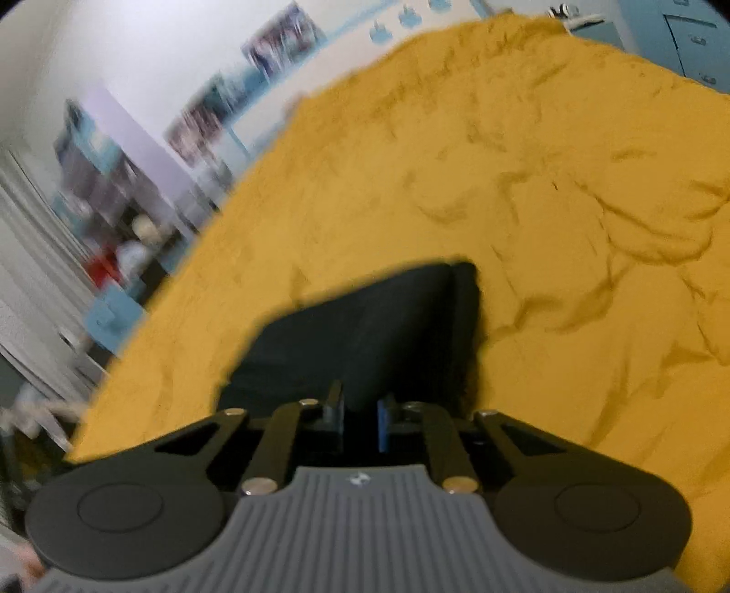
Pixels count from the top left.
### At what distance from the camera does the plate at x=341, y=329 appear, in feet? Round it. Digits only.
not visible

### Point to a mustard bedspread.
x=570, y=227

### Do you see an orange bedspread anywhere? Write 1 for yes and 0 for no.
1

### hey which is further back, point x=345, y=49 or point x=568, y=115
point x=345, y=49

### Given 5 feet, is point x=164, y=228 nearer the camera than that? Write 1 for yes and 0 for no.
0

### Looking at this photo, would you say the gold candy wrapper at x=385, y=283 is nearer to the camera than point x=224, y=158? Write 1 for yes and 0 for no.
gold candy wrapper not found

